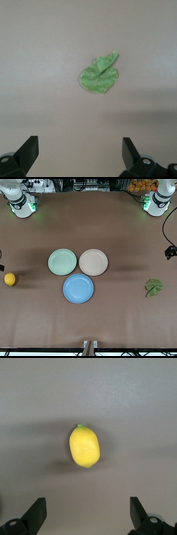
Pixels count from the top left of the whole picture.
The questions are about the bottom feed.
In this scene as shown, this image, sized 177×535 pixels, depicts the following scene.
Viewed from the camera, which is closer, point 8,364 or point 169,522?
point 8,364

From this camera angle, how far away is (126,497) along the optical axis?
36.3 centimetres

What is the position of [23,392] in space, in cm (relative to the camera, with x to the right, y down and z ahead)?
(-13.3, -11.2, 30.3)

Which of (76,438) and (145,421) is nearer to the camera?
(76,438)

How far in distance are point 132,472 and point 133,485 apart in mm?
35

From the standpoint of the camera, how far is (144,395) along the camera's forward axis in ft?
0.974

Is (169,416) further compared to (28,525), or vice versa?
(169,416)

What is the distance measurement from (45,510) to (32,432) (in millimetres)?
216

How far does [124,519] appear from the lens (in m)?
0.382

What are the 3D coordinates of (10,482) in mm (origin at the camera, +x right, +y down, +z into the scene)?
(-190, 88, 358)

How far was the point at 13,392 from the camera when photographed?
303mm

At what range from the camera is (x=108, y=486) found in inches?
14.02

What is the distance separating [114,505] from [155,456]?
0.166 m

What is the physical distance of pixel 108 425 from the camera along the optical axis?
0.316 m

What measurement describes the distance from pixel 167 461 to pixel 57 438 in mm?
269

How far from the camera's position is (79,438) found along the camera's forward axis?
0.912 feet

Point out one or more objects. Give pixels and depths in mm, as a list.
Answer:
- yellow lemon [85,446]: 277 mm

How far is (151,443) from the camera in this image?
324 mm
